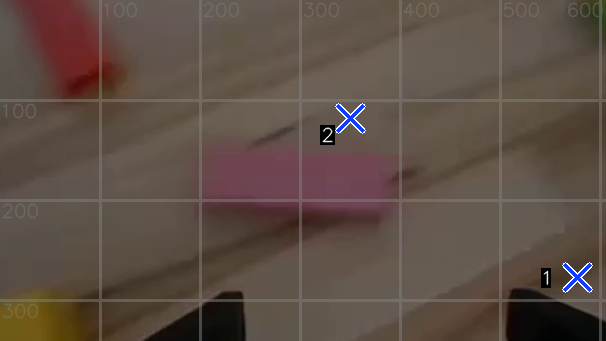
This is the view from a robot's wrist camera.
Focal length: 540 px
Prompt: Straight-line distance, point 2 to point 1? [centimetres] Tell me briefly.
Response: About 12.0cm, straight-line.

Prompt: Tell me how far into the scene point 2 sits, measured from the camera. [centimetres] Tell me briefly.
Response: 24.1cm, roughly.

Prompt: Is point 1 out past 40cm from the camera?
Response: nope

